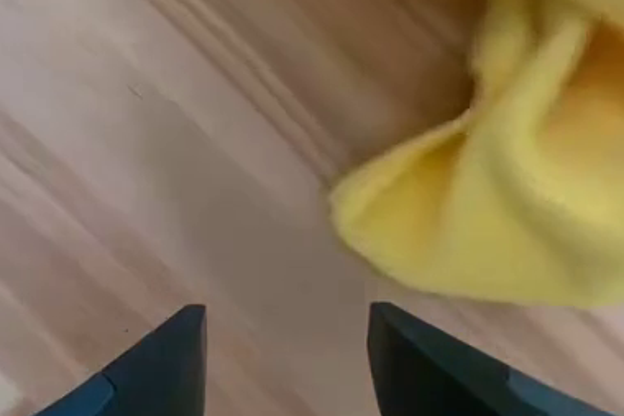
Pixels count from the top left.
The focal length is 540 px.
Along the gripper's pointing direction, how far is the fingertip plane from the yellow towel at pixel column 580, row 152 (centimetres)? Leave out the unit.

2.7

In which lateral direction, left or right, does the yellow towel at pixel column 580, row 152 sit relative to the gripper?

right

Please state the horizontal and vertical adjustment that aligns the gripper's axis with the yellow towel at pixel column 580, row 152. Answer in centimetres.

right: 6.9, then up: 3.0

